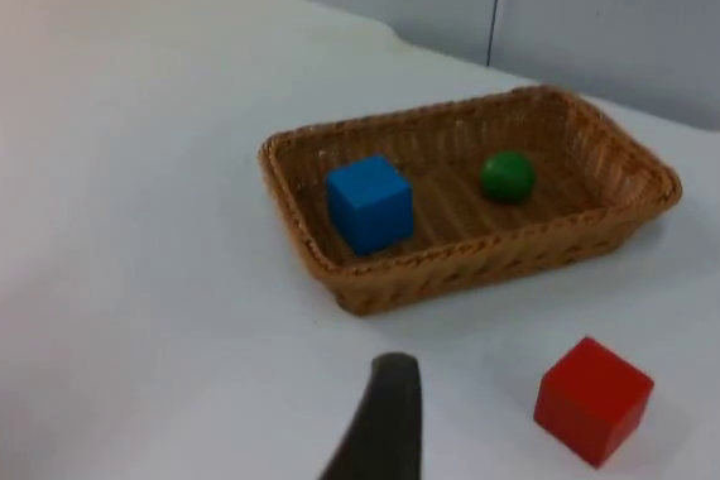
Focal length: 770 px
Taking x as the pixel column, increasing rightward, which object would argmax over x return: the blue cube near column 368, row 192 or the green ball?
the green ball
Leave the rightmost of the two items and take the other. Which one gets taken, the green ball or the blue cube near column 368, row 192?
the blue cube
Would the basket near column 601, row 183 overhang the gripper less than the blue cube near column 368, row 192 does?
no
If objects in the photo were listed from top to bottom, which of the red cube near column 593, row 394 or the green ball would come later?
the red cube
If the length of the green ball is found by multiplying the length of the basket near column 601, row 183 by some factor, would a factor bigger than 1 be wrong?
yes
